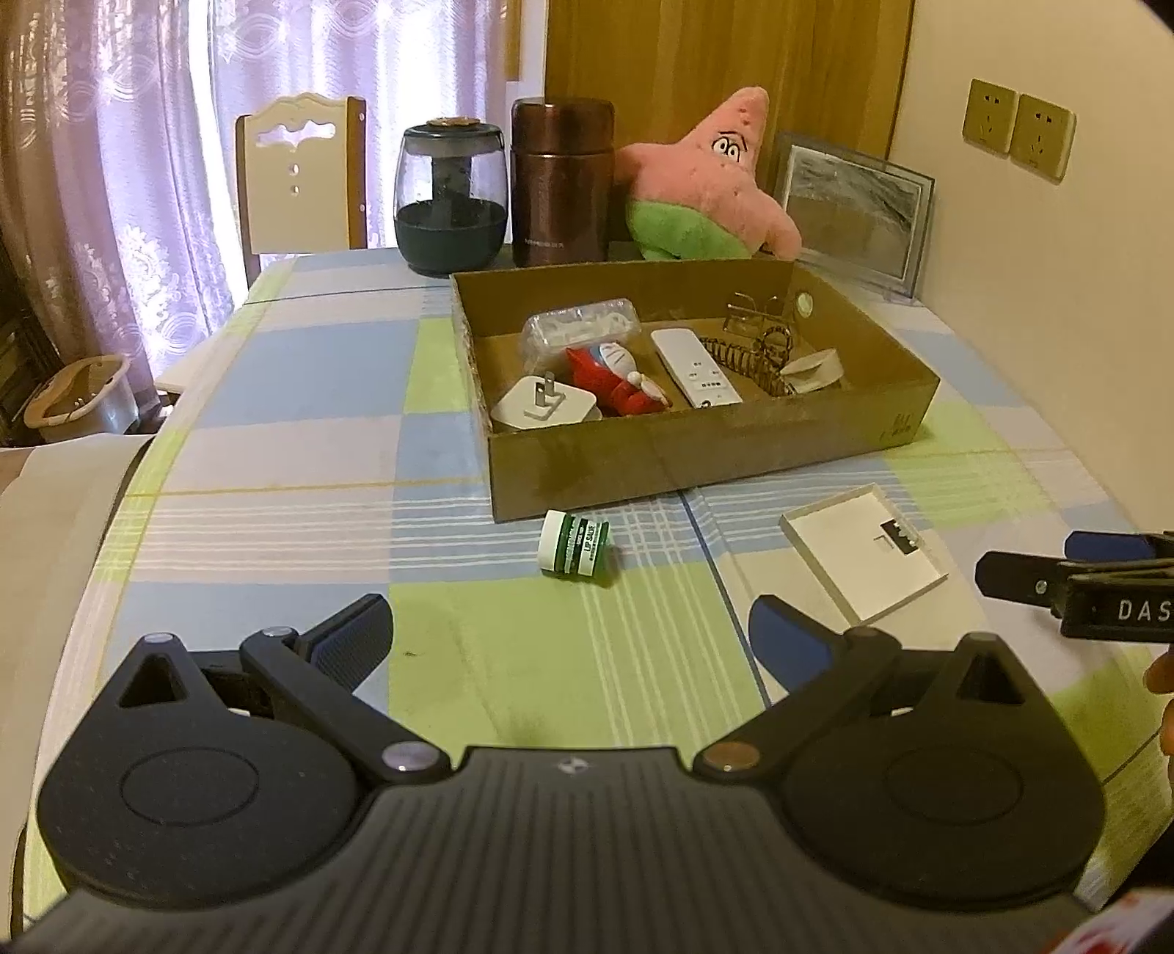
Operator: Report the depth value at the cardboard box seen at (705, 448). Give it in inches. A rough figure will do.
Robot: 12 inches
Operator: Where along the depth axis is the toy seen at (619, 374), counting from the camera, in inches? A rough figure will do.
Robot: 14 inches
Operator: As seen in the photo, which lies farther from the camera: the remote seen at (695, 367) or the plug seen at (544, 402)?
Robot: The remote
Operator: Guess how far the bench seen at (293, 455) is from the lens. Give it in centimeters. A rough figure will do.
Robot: 34 centimeters
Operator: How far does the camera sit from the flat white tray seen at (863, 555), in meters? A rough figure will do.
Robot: 0.30 meters
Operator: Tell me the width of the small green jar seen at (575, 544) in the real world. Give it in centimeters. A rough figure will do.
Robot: 3 centimeters
